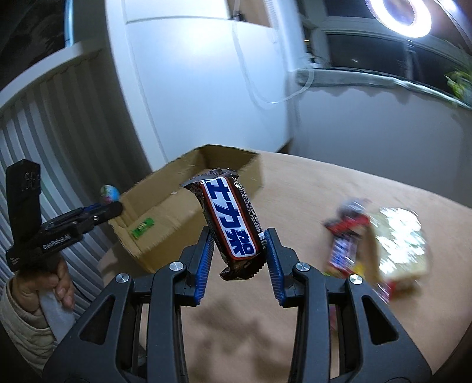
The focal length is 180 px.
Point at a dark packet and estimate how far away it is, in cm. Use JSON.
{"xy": [228, 211], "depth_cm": 10.7}
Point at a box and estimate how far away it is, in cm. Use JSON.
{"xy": [159, 198], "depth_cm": 34.8}
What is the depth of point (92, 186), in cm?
34.2
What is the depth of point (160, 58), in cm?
27.1
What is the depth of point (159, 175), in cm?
34.2
